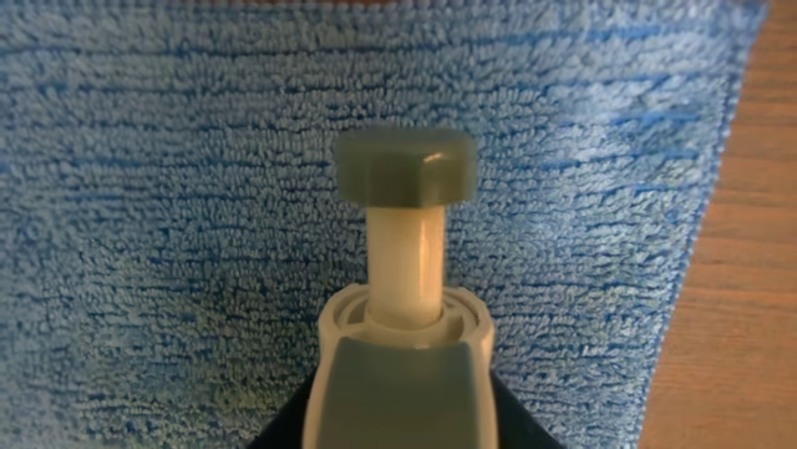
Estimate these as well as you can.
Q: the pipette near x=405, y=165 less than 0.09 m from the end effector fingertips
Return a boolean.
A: True
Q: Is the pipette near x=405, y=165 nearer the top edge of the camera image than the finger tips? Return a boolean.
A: True
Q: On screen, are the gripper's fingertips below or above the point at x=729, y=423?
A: Above
